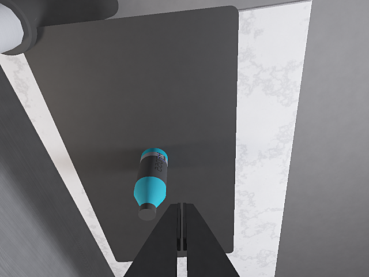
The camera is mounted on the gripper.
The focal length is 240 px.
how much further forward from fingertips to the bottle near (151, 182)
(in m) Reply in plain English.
The forward distance from the fingertips along the approach axis to the bottle near (151, 182) is 0.233 metres.
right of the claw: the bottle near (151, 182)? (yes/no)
No
